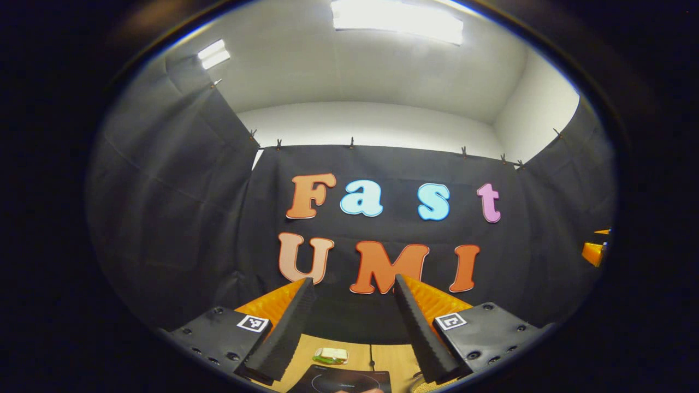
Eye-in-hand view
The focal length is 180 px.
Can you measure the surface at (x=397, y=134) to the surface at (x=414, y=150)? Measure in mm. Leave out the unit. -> 815
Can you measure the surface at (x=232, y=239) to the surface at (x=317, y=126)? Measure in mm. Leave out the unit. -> 1542
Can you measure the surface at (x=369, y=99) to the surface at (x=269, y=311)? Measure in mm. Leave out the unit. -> 2353
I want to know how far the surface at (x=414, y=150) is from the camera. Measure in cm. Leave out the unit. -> 105.5
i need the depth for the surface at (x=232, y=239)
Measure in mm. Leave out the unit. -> 800
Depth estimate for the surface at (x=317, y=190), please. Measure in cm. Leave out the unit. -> 98.2
